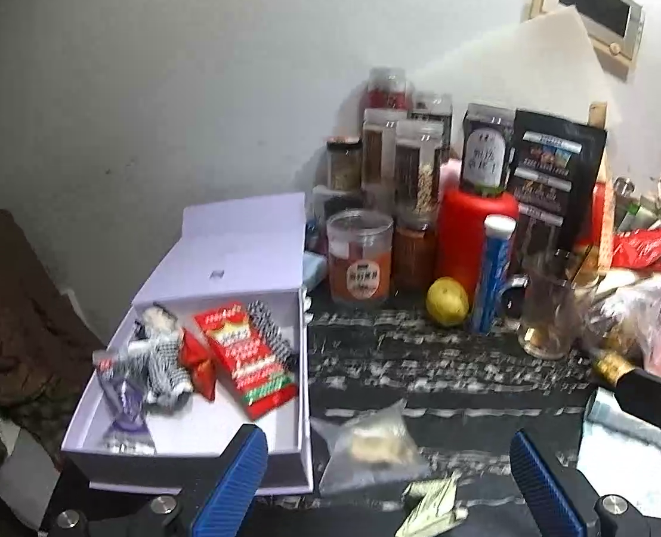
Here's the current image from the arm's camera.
What's the spatial distance between the spot at (157,306) and the white box at (185,470)? Answer: Between the spot at (157,306) and the white box at (185,470), the distance is 21.9 cm.
Estimate depth: the lemon at (447,301). Answer: The depth of the lemon at (447,301) is 41.7 cm.
How far does the camera sit from the black marbled counter at (446,379)? Answer: In this image, the depth of the black marbled counter at (446,379) is roughly 36.1 cm.
Please tell me whether the crumpled green wrapper at (430,511) or the blue tube at (493,275) is farther from the camera. Answer: Depth comparison of the crumpled green wrapper at (430,511) and the blue tube at (493,275): the farther is the blue tube.
How far away from the viewer does the white box at (185,470) sit? Answer: The white box at (185,470) has a depth from the camera of 23.7 cm.
Range to the spot at (284,511)? Answer: In camera coordinates, the spot at (284,511) has a depth of 24.0 cm.
How far back from the lens is the red packet at (244,356)? Answer: From the lens, the red packet at (244,356) is about 35.5 cm away.
Compare the spot at (105,157) with the red bottle at (475,241): which one is closer to the camera? Answer: In the depth comparison of the spot at (105,157) and the red bottle at (475,241), the closer one is the red bottle at (475,241).
